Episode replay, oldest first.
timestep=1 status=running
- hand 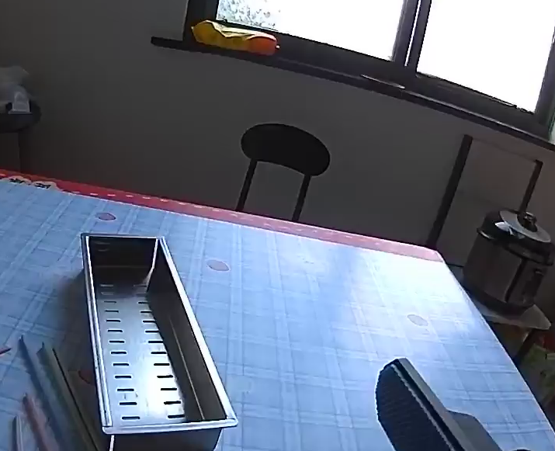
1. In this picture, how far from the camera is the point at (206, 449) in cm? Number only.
33.7
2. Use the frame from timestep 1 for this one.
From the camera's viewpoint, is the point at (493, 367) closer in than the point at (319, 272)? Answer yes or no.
yes
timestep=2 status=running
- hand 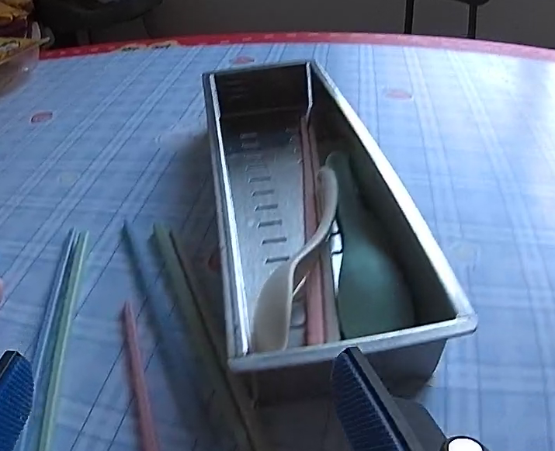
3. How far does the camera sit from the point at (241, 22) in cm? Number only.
124.8
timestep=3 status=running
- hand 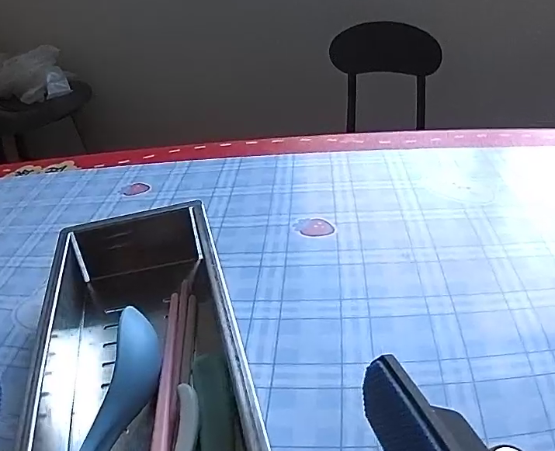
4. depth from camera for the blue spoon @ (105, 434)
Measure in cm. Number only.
18.2
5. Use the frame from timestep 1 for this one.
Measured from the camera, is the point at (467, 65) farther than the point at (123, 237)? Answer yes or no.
yes
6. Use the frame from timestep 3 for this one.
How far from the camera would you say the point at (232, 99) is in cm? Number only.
119.4
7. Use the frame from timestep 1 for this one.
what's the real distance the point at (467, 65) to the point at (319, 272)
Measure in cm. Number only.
128.8
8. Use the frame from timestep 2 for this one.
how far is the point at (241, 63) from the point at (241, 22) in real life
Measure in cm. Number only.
84.0
